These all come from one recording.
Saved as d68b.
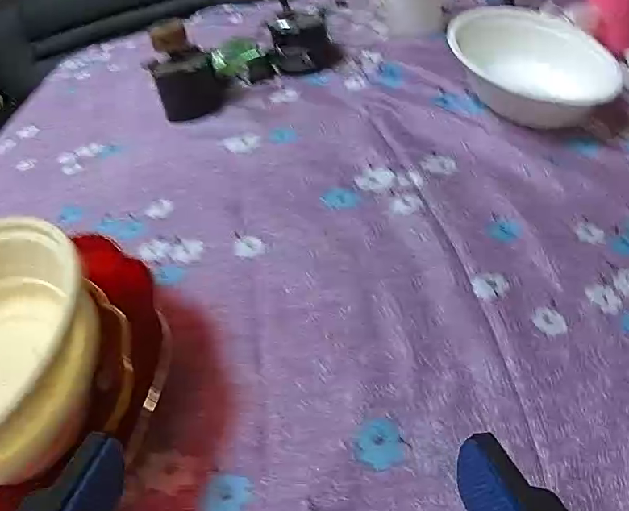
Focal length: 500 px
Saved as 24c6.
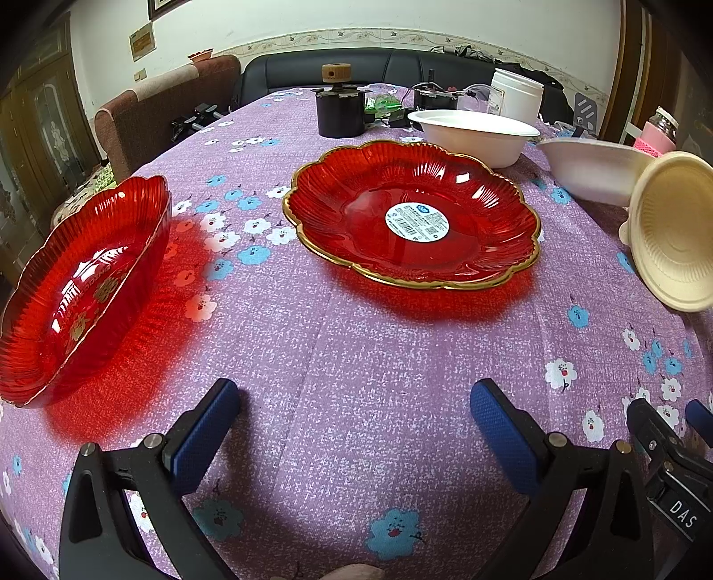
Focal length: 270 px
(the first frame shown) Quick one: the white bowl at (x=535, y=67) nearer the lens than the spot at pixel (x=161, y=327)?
Nope
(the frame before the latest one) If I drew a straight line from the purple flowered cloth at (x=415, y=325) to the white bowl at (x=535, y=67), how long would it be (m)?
Roughly 0.30 m
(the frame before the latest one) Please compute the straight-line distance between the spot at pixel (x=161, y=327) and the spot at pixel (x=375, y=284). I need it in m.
Roughly 0.12 m
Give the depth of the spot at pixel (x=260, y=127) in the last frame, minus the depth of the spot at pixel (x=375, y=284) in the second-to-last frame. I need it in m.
0.05 m
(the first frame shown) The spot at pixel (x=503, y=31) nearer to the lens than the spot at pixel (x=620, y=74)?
Nope
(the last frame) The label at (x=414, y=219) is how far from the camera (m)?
Roughly 0.18 m
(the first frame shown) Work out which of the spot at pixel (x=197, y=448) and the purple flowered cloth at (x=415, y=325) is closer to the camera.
The spot at pixel (x=197, y=448)
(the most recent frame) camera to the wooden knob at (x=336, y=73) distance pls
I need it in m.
Roughly 0.23 m
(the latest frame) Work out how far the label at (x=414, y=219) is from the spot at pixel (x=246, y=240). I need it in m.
Roughly 0.11 m
